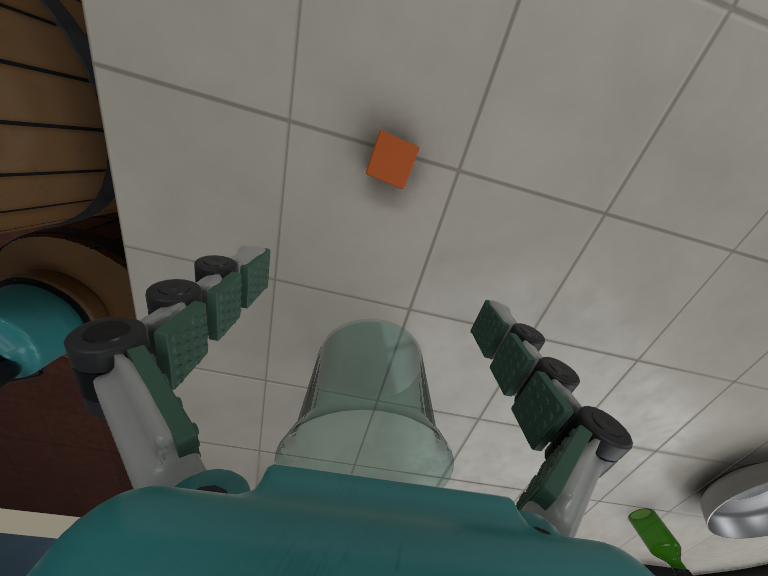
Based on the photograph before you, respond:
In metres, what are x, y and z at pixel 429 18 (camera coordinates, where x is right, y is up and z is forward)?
(0.048, 0.286, 0.291)

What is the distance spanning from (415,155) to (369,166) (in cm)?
5.5

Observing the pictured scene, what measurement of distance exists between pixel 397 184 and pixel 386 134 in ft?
0.180

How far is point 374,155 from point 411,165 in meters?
0.045

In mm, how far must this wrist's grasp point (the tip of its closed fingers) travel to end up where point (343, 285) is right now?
289

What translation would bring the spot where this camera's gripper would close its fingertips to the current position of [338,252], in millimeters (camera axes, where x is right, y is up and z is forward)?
(-65, 56, 258)

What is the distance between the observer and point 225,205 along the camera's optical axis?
0.376m

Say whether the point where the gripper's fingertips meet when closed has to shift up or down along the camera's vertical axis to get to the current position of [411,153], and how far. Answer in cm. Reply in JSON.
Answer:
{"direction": "up", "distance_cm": 15.9}

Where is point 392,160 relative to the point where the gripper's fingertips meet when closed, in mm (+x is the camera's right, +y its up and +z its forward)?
(13, 152, 171)

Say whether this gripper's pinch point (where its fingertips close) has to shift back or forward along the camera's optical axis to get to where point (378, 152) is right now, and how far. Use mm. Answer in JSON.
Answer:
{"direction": "forward", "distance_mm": 168}

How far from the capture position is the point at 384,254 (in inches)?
16.11

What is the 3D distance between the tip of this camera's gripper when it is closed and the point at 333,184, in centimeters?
26.5

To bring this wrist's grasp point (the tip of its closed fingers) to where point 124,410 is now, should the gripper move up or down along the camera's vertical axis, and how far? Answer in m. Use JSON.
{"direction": "down", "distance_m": 0.024}

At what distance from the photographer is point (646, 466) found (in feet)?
2.147

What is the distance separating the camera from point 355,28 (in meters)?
0.294

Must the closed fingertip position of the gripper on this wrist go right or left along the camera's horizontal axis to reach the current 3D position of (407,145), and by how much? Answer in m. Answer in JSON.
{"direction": "right", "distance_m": 0.030}

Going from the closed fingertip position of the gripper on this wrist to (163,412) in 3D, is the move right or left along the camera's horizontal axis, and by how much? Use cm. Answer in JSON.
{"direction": "left", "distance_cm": 4.2}

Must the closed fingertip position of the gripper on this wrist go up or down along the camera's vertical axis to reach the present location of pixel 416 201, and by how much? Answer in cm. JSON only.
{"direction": "up", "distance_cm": 12.1}

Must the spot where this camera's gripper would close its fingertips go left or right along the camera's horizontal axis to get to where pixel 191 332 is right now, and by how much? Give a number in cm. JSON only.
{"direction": "left", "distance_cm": 5.7}

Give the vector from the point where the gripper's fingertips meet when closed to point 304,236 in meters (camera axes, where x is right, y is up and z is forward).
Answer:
(-0.112, 0.077, 0.246)
